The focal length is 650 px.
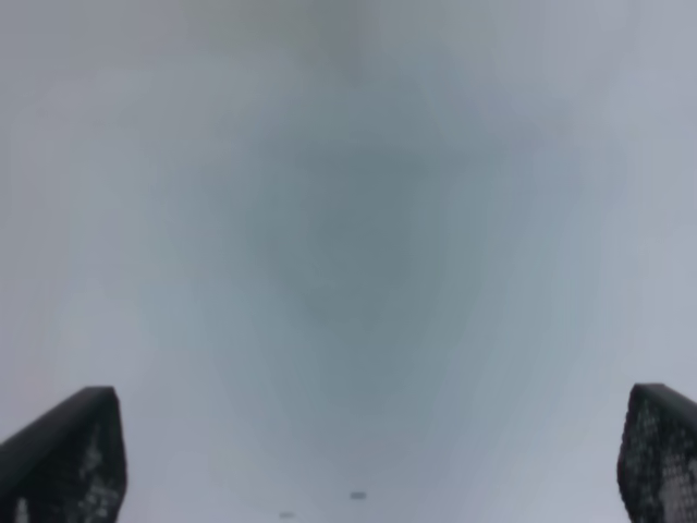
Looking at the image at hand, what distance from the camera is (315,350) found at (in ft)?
0.872

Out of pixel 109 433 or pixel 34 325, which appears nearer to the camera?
pixel 109 433

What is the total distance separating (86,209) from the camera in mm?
266

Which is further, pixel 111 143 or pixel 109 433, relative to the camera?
pixel 111 143

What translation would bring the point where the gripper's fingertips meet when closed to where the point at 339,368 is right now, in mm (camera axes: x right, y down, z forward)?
(-7, 11, 146)

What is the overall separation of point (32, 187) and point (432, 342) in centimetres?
17.2

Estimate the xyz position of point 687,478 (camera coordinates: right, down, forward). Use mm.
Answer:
(51, 32, 98)

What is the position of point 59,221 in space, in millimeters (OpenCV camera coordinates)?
(-115, -18, 266)

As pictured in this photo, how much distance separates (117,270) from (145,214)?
0.084 ft

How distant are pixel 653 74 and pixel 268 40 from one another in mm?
149

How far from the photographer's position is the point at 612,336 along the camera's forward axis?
260mm

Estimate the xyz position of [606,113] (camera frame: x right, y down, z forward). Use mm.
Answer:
(100, -59, 255)

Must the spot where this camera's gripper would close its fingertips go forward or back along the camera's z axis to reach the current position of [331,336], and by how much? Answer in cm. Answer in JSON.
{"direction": "forward", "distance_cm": 14.5}

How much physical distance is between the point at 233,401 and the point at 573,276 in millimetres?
145

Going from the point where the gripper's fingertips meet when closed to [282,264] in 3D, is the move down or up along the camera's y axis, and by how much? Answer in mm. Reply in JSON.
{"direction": "up", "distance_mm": 31}

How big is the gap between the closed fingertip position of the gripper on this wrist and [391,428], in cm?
15.2

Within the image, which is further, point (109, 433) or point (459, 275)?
point (459, 275)

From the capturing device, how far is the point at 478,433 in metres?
0.265

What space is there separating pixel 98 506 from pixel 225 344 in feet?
0.517

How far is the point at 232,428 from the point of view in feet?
0.882

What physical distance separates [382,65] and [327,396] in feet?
0.437

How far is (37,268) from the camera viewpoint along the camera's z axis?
268 millimetres

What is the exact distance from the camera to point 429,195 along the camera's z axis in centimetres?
26.0

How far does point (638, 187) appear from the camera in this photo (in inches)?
10.10

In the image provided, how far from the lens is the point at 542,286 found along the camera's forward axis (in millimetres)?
260
